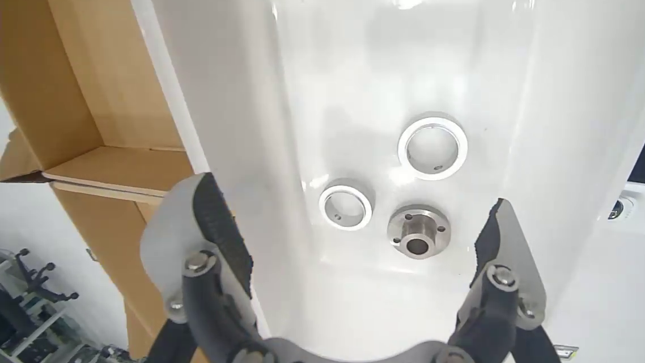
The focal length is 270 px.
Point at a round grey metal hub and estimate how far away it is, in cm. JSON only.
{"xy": [419, 231], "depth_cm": 22.6}
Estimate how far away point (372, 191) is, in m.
0.239
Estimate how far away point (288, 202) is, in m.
0.263
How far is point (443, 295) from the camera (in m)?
0.286
